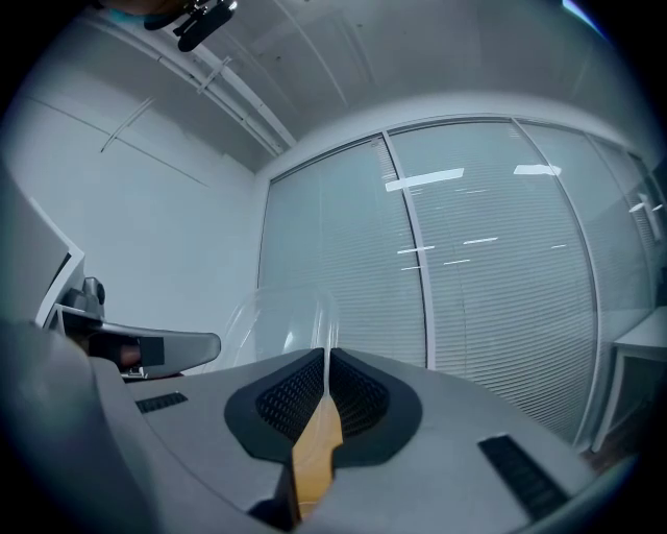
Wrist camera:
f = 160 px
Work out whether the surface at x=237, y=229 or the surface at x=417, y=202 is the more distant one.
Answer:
The surface at x=237, y=229
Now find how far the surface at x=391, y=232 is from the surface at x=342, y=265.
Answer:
31.3 cm
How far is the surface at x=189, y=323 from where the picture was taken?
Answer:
78.4 cm
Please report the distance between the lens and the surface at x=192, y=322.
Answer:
80.4 cm
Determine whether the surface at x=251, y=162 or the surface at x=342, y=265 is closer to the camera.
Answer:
The surface at x=342, y=265
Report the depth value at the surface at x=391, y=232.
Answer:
77.3 cm
